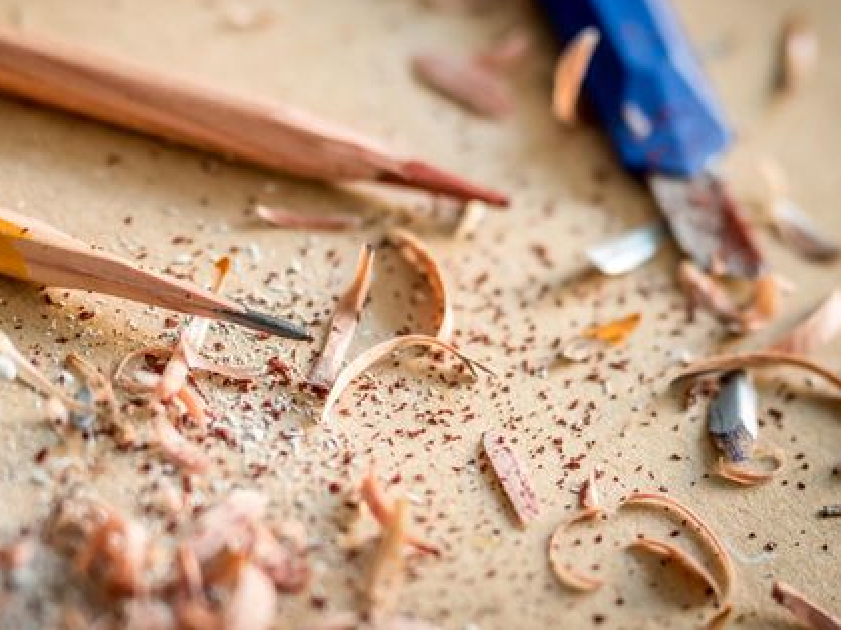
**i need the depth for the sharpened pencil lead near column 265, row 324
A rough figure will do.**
Approx. 16 centimetres

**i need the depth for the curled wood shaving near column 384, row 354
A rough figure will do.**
Approx. 17 centimetres

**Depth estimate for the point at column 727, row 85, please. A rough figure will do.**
Approx. 21 centimetres

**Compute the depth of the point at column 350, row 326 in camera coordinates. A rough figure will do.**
Approx. 18 centimetres

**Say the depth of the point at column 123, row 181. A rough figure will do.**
Approx. 19 centimetres

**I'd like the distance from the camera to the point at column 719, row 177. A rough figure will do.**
Approx. 20 centimetres

